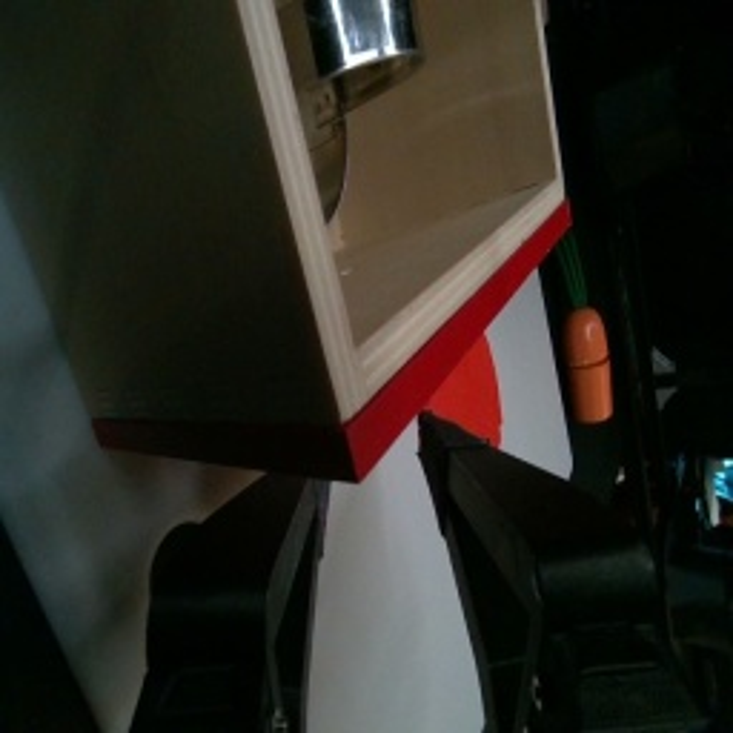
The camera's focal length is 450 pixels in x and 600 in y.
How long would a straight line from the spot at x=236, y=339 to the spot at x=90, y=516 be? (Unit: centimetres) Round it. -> 6 centimetres
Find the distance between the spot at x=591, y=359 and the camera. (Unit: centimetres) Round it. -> 34 centimetres
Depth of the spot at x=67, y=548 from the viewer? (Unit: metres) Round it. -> 0.10 metres
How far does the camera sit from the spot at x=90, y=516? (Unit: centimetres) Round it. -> 10 centimetres
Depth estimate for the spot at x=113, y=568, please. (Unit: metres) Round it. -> 0.10 metres
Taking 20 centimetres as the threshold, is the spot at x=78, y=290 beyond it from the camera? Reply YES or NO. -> NO
